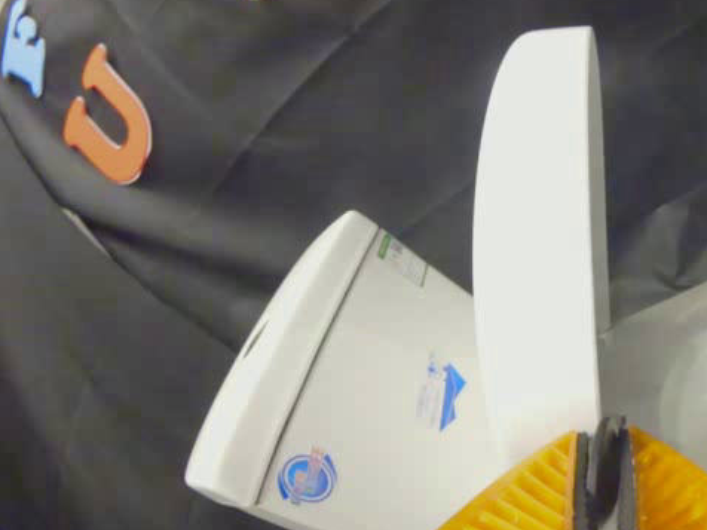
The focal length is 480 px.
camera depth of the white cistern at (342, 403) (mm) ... 392
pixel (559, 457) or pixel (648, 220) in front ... pixel (559, 457)
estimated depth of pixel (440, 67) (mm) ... 808
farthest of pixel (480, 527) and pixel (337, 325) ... pixel (337, 325)
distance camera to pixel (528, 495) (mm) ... 102
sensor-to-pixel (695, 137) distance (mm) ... 727
